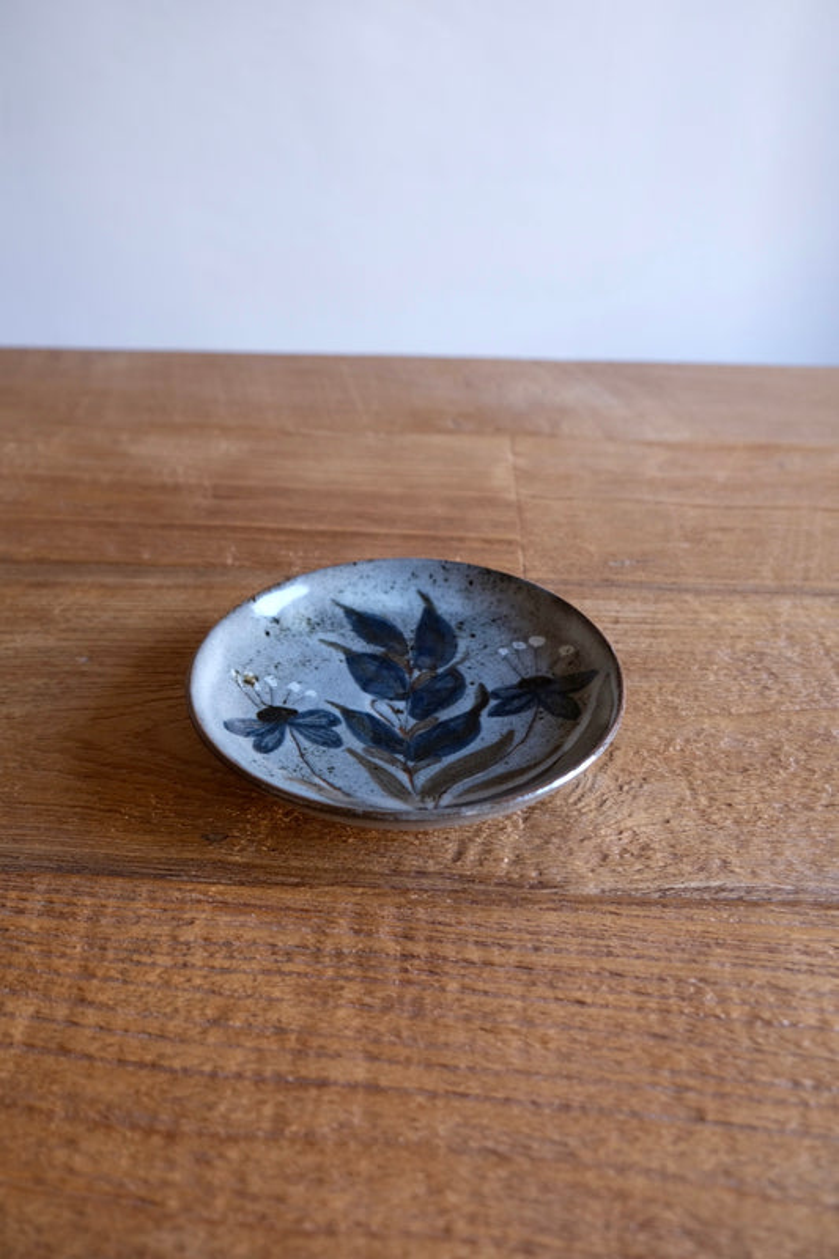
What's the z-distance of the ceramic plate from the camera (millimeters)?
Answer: 680
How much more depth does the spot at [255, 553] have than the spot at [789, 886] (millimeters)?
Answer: 191
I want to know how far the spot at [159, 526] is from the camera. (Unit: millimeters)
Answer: 800
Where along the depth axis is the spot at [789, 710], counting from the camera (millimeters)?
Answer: 668
